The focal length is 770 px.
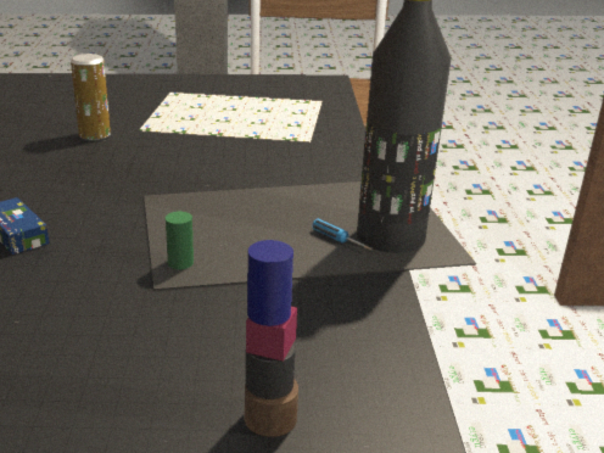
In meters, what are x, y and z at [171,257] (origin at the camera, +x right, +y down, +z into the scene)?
(-0.156, 0.037, 0.913)

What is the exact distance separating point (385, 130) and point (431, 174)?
0.085 m

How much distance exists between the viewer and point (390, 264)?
94.8cm

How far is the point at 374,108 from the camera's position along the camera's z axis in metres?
0.913

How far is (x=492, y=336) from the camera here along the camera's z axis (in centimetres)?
207.0

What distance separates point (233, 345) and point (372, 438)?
0.609 feet

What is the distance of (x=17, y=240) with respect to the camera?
934mm

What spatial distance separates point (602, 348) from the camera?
2.045m

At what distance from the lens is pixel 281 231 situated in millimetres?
1012

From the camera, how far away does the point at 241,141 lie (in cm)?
129.7

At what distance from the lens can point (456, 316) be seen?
7.050ft

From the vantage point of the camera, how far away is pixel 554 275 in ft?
7.757

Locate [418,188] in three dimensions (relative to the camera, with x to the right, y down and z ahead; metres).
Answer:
(0.137, -0.045, 0.939)

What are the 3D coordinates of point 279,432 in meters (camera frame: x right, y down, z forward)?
(-0.020, 0.183, 0.675)
